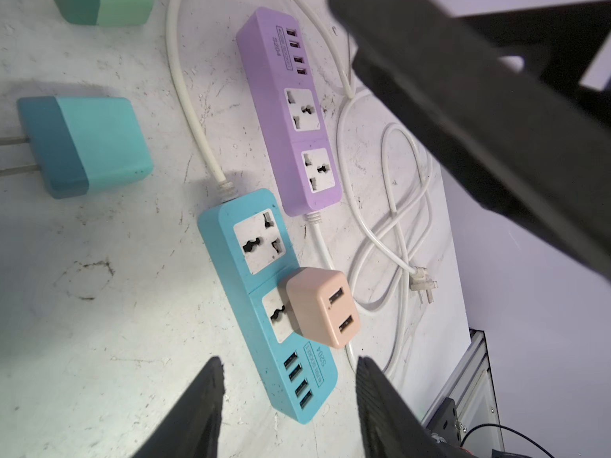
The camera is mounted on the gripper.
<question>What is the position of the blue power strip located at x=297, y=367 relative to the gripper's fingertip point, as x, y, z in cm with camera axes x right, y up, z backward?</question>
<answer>(0.2, -5.0, -10.3)</answer>
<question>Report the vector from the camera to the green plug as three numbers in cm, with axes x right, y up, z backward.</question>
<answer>(-10.6, 11.1, -14.8)</answer>
